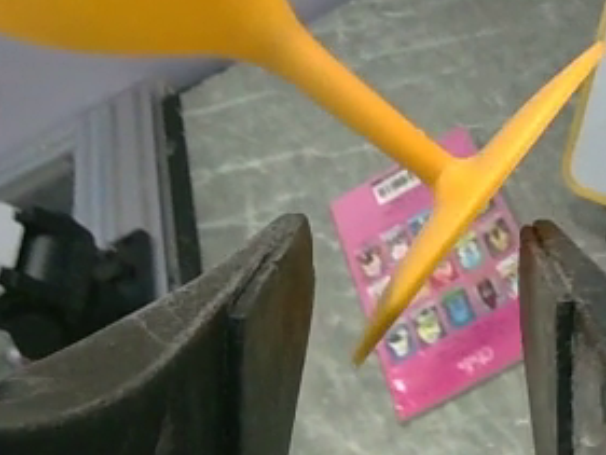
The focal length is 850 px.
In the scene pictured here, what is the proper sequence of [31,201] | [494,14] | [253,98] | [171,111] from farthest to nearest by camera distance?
[31,201] > [171,111] > [253,98] > [494,14]

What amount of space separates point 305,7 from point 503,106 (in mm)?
283

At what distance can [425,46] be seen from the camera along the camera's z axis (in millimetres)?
741

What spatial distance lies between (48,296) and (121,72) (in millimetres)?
338

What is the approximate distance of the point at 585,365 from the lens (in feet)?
0.262

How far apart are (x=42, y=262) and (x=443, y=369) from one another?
28.7 centimetres

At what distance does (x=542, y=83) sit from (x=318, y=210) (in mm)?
211

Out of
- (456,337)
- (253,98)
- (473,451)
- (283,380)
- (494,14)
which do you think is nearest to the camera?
(283,380)

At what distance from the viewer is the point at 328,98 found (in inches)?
6.40

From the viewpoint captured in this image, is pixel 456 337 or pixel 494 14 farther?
pixel 494 14

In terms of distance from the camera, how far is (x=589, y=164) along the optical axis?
554 millimetres

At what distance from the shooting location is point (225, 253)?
741mm

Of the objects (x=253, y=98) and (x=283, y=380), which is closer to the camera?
(x=283, y=380)

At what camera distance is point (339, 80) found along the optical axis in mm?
162

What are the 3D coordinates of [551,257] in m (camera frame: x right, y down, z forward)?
(0.035, 0.004, 0.117)

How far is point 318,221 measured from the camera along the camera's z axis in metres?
0.706

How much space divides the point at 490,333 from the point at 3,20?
459 millimetres

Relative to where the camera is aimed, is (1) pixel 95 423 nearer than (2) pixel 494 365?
Yes

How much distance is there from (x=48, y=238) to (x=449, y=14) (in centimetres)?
38.2

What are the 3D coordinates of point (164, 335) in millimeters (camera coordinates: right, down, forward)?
(-14, 11, 97)

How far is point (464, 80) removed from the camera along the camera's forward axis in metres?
0.700

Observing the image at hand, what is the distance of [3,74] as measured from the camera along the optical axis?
873 millimetres

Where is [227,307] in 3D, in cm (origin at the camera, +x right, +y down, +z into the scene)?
(-0.9, 0.9, 10.5)
